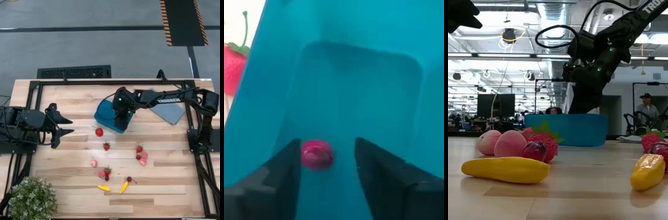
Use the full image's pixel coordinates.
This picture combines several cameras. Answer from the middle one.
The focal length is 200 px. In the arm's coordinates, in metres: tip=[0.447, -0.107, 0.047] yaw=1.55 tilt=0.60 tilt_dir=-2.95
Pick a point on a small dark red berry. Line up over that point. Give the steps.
Small dark red berry: pixel (317, 154)
Where the gripper would land: (331, 148)
Offset right in the picture ~ -0.010 m
Offset up in the picture ~ -0.004 m
Picture right, in the arm's axes = (cos(yaw), sin(yaw)) = (cos(1.55), sin(1.55)) = (0.021, 1.000)
Picture up, in the arm's axes = (-sin(yaw), cos(yaw)) = (-1.000, 0.021)
Move = offset right * picture right + offset up * picture up = -0.010 * (0.021, 1.000) + (-0.004) * (-1.000, 0.021) = (0.004, -0.010) m
New position = tip + move = (0.447, -0.107) + (0.004, -0.010) = (0.451, -0.117) m
Length of the move = sqrt(0.004**2 + (-0.010)**2) = 0.011 m
Lined up before the move (within 0.02 m)? 0.011 < 0.02, so yes
